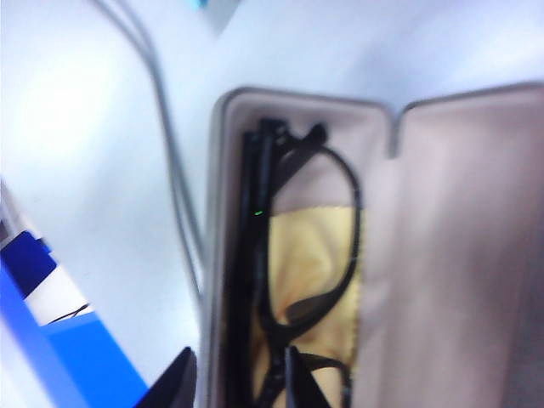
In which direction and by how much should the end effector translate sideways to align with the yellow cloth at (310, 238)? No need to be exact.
2cm right

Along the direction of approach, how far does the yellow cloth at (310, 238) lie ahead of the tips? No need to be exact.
roughly 6cm

